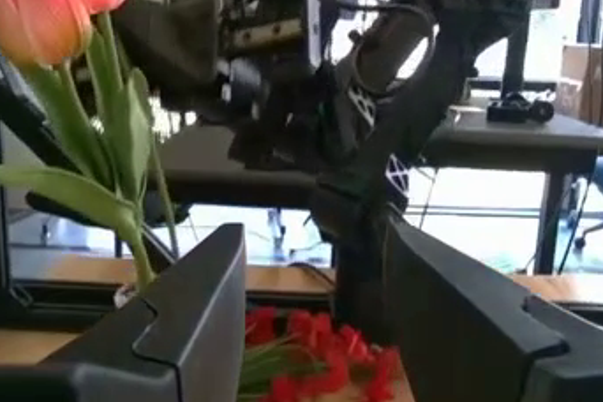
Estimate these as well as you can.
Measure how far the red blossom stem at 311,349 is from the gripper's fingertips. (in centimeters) 37.0
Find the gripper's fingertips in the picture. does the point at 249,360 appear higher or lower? lower
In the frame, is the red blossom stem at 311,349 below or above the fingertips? below
